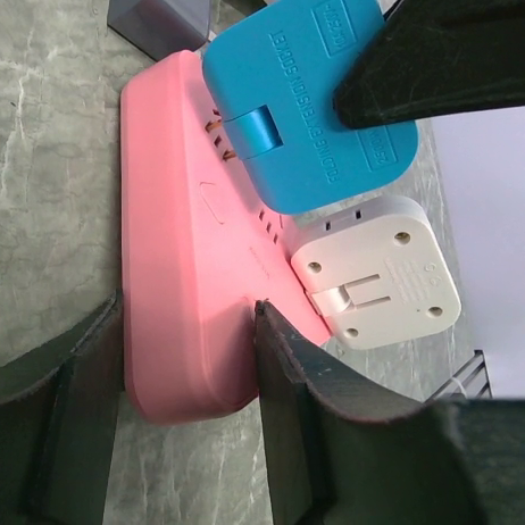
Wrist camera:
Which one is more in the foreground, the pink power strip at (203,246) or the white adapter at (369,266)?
the pink power strip
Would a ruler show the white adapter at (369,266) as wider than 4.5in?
no
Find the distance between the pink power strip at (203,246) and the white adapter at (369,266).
3.3in
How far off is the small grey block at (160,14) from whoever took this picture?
6.8in
